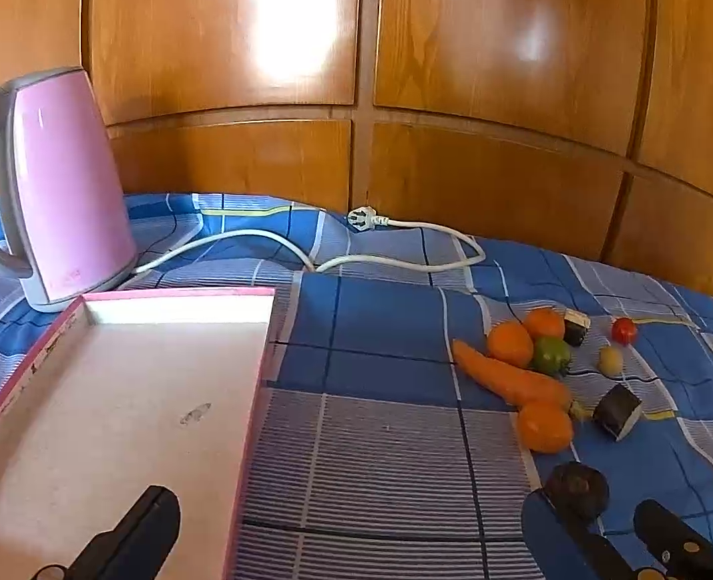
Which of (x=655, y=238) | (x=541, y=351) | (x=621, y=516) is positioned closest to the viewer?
(x=621, y=516)

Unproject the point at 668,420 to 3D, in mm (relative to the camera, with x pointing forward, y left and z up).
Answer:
(257, -263, -94)

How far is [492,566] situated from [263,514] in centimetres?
11.8

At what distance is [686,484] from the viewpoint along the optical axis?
0.639 feet

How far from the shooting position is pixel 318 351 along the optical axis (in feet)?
1.00

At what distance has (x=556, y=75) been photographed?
43.7cm

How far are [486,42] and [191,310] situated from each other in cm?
45.3

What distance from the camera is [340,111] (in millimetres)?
484

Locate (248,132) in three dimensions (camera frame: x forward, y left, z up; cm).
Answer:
(48.9, 13.5, 20.7)

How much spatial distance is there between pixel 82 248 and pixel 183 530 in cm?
29.5

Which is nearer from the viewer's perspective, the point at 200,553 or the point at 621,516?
the point at 200,553

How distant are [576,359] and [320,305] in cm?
23.2

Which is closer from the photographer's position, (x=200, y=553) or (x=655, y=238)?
(x=200, y=553)

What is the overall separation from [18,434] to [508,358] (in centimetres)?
36.2

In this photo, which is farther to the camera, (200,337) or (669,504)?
(200,337)

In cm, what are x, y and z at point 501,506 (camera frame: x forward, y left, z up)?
(19.2, -8.1, -11.5)

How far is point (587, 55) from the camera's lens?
41.8 centimetres

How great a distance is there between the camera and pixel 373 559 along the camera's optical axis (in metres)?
0.16

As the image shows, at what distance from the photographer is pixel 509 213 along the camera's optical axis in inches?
20.96

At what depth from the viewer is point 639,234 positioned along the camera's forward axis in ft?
1.74

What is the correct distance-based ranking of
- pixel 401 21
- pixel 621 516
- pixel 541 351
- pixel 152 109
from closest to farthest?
pixel 621 516 → pixel 541 351 → pixel 401 21 → pixel 152 109

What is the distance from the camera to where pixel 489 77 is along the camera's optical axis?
0.45m

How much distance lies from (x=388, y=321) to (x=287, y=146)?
0.29 m
